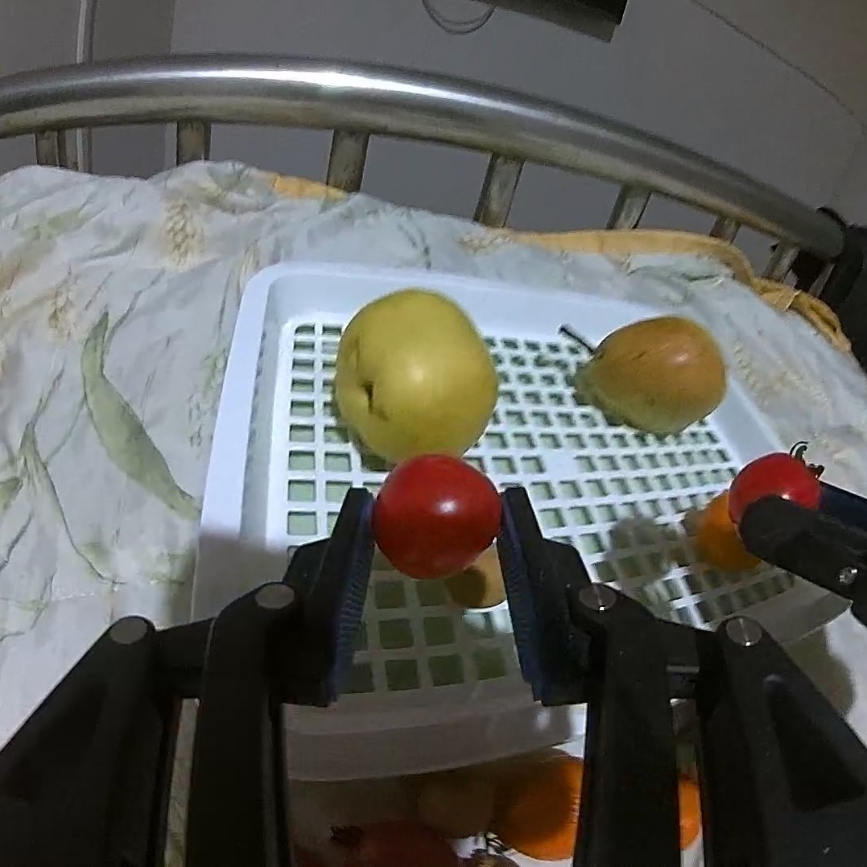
What's the grasp width for the red tomato seen at 439,512 (centimetres)? Digits only. 2.9
Which is the far one, the red tomato seen at 439,512 or the bedspread seen at 14,348? bedspread
